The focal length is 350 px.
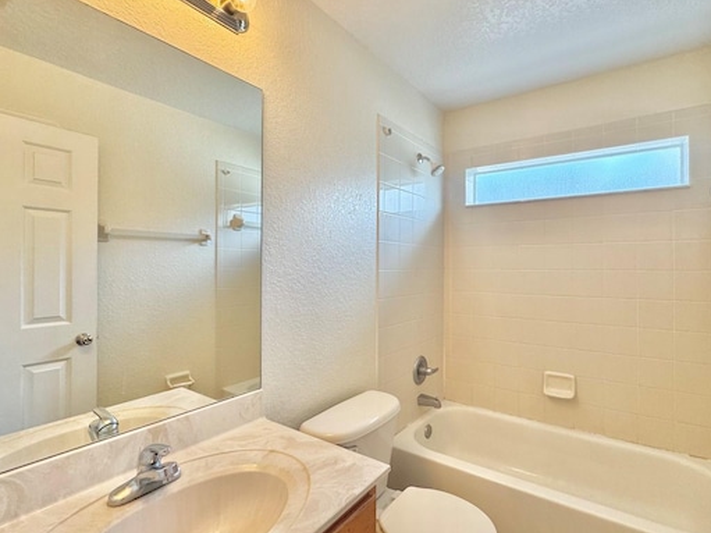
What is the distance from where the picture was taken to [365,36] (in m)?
1.69

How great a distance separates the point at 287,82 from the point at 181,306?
2.98 ft

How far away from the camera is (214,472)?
0.96 m

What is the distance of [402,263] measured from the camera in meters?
2.03

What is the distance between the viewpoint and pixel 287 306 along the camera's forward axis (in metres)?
1.39

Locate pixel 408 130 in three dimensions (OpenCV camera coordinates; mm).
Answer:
(328, -815, 2093)

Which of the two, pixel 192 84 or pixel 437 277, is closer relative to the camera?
pixel 192 84

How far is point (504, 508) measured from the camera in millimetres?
1463

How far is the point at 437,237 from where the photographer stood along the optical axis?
238 centimetres

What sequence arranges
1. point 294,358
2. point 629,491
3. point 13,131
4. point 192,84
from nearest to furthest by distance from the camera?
point 13,131
point 192,84
point 294,358
point 629,491

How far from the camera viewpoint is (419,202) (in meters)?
2.19

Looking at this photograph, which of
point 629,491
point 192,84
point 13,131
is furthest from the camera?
point 629,491

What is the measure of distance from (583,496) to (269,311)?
192 centimetres

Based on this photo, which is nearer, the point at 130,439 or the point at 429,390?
the point at 130,439

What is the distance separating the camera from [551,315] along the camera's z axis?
2.03m

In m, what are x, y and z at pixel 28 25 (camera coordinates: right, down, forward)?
(-0.72, -0.53, 0.86)

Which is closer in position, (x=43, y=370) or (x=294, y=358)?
(x=43, y=370)

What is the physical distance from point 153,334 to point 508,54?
199cm

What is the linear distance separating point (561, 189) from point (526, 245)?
0.39m

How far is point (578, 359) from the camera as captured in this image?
194 centimetres

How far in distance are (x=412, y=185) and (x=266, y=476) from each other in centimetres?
166

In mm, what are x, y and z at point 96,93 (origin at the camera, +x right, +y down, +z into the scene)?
(-642, -435, 962)

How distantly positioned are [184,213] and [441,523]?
4.62 ft
